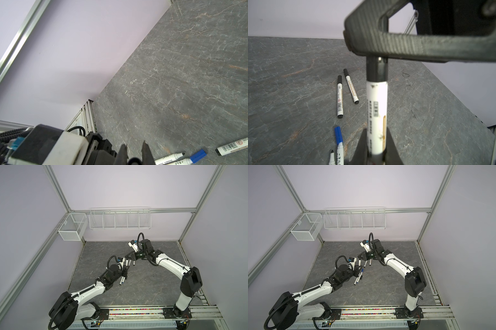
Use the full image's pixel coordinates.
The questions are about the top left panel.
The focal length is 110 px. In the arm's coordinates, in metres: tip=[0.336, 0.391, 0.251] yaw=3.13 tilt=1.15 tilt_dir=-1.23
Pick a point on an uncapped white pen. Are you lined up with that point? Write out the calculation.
Uncapped white pen: pixel (169, 158)
Going straight down, the gripper lands at: (193, 156)
Error right in the image ≈ -0.056 m
Error up in the image ≈ -0.002 m
Image right, in the arm's axes = (cos(yaw), sin(yaw)) = (cos(3.13), sin(3.13)) = (-1.000, 0.012)
Image up, in the arm's axes = (-sin(yaw), cos(yaw)) = (-0.012, -1.000)
Move = error right · image right + error up · image up = -0.056 · (-1.000, 0.012) + (-0.002) · (-0.012, -1.000) = (0.056, 0.001) m
Goal = tip + move = (0.336, 0.391) + (0.056, 0.001) = (0.392, 0.392) m
Distance to move = √(0.056² + 0.001²) = 0.056 m
Lined up (within 0.02 m)? 0.056 ≥ 0.02, so no
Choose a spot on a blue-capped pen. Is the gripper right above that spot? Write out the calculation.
Blue-capped pen: pixel (183, 161)
Going straight down, the gripper lands at: (193, 156)
Error right in the image ≈ -0.025 m
Error up in the image ≈ -0.009 m
Image right, in the arm's axes = (cos(yaw), sin(yaw)) = (cos(3.13), sin(3.13)) = (-1.000, 0.012)
Image up, in the arm's axes = (-sin(yaw), cos(yaw)) = (-0.012, -1.000)
Move = error right · image right + error up · image up = -0.025 · (-1.000, 0.012) + (-0.009) · (-0.012, -1.000) = (0.025, 0.009) m
Goal = tip + move = (0.336, 0.391) + (0.025, 0.009) = (0.361, 0.400) m
Distance to move = √(0.025² + 0.009²) = 0.027 m
Lined up (within 0.02 m)? 0.027 ≥ 0.02, so no
